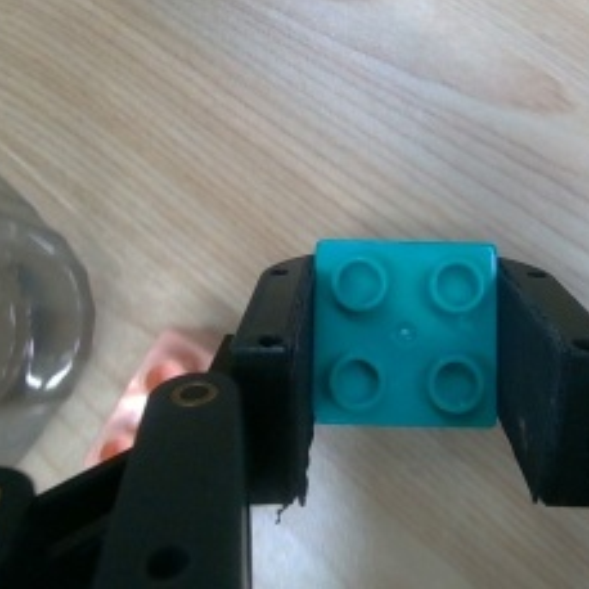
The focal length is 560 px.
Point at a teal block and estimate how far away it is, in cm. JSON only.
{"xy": [405, 312], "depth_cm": 9.4}
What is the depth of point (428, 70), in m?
0.128
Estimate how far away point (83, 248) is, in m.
0.133
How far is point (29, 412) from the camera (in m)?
0.129
